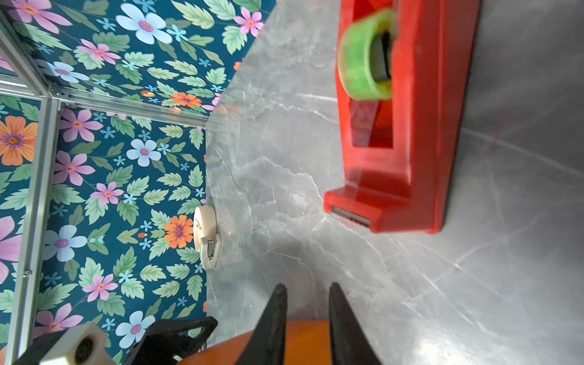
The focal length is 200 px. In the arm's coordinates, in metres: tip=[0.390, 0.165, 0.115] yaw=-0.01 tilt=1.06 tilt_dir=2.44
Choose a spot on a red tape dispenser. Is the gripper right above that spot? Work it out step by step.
Red tape dispenser: at (404, 42)
Where the gripper would land: (302, 294)
Offset right in the image: about 0.038 m
Offset up in the image: about 0.110 m
Image right, in the arm's axes = (cos(yaw), sin(yaw)) = (cos(-0.01), sin(-0.01)) = (1.000, -0.010)
Image up, in the arm's axes = (-sin(yaw), cos(yaw)) = (0.010, 1.000)
Move = offset right * image right + offset up * image up = 0.038 * (1.000, -0.010) + 0.110 * (0.010, 1.000) = (0.039, 0.110) m
Target = tip + move = (0.390, 0.165) + (0.039, 0.110) = (0.429, 0.275) m
Distance to move = sqrt(0.039^2 + 0.110^2) = 0.117 m
Lined up (within 0.02 m)? 0.117 >= 0.02, so no
